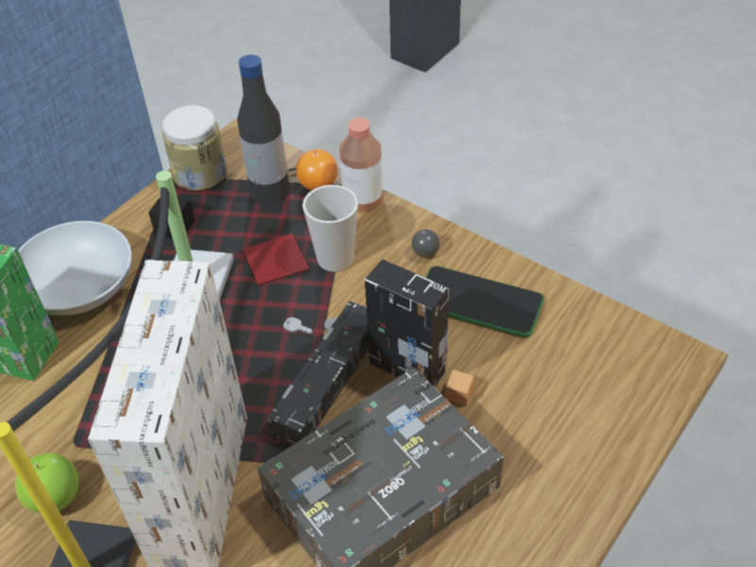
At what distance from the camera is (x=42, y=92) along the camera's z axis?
1.504 meters

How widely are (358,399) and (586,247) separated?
1465mm

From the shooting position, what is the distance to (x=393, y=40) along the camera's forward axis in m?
3.014

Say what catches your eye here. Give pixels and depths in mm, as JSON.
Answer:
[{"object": "bowl", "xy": [77, 266], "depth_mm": 1318}, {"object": "phone", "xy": [489, 301], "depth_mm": 1245}]

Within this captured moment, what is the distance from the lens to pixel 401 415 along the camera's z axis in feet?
3.481

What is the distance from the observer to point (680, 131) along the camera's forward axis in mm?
2787

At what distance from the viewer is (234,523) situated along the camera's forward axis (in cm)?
105.0

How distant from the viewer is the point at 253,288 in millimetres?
1281

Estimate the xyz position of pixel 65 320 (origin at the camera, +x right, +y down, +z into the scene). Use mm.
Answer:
(-417, 50, 1256)

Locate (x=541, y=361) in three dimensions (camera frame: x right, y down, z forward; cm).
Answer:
(20.6, 9.8, 118.7)

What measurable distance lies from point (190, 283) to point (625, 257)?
5.731ft

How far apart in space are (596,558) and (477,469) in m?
0.159

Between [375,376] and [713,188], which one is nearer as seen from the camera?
[375,376]

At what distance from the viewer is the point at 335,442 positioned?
3.410ft

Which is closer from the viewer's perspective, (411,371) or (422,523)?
(422,523)

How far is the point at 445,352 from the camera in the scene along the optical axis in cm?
114.4

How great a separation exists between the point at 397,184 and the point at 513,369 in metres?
1.543

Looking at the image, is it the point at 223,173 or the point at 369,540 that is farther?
the point at 223,173
